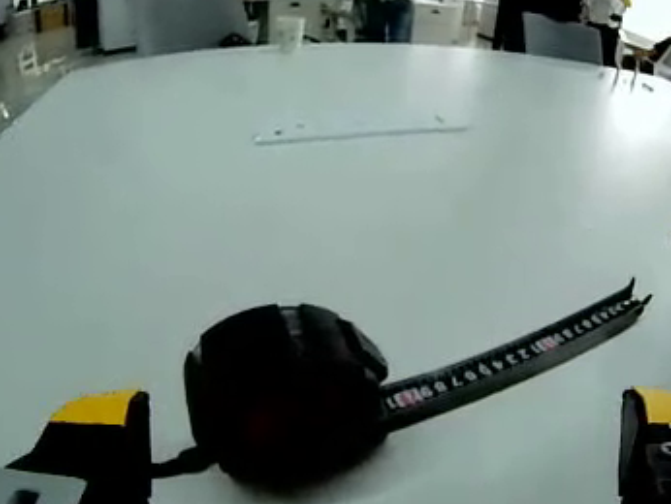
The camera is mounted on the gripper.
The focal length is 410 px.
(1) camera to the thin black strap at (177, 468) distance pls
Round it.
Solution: About 7 in.
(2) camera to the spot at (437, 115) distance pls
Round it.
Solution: About 23 in.
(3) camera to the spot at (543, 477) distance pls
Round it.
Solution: About 7 in.
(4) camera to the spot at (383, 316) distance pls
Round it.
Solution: About 11 in.
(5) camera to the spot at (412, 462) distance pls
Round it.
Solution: About 8 in.
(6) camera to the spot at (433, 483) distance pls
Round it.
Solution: About 7 in.
